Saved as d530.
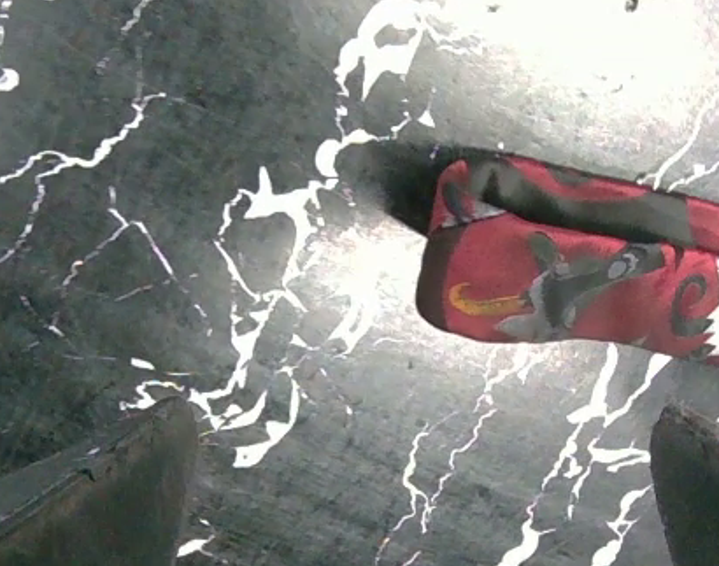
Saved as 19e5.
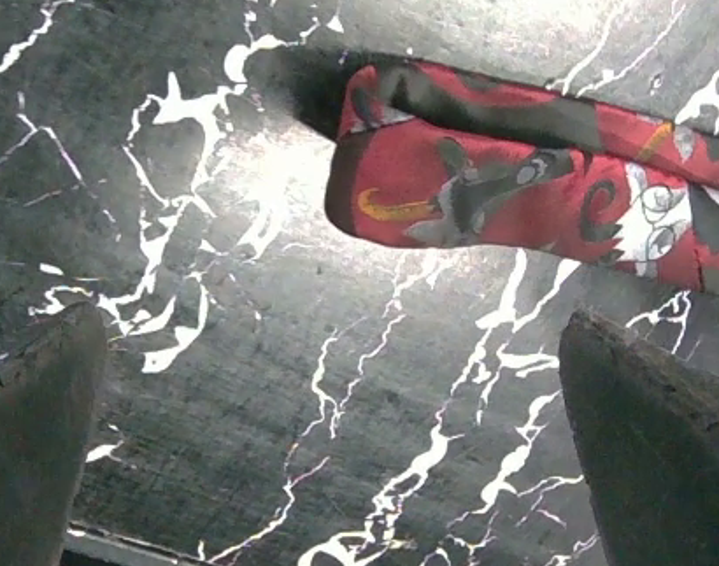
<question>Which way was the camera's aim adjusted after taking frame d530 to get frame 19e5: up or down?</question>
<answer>Down.</answer>
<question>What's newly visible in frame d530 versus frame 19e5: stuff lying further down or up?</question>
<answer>Up.</answer>
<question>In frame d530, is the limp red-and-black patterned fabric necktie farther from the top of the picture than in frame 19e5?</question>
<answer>Yes.</answer>
